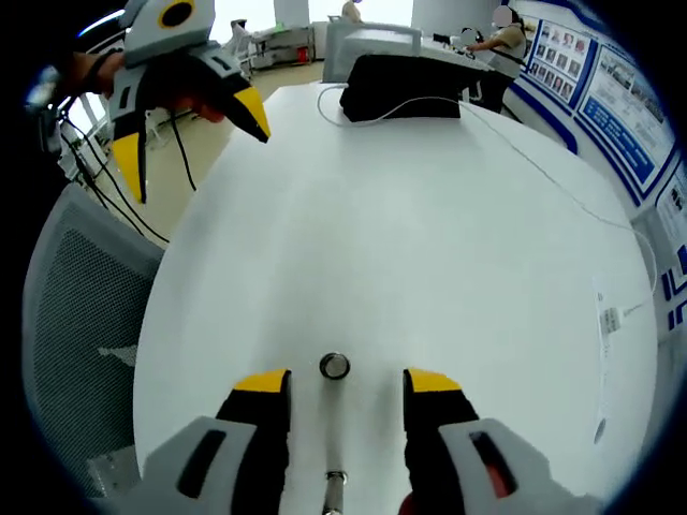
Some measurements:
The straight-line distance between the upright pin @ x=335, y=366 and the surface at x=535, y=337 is 20 centimeters.
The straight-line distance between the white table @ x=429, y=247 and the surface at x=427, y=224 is 3 centimeters.
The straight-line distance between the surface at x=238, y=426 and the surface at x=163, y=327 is 18 centimeters.
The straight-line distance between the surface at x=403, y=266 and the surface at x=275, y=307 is 11 centimeters.
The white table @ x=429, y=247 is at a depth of 20 centimeters.
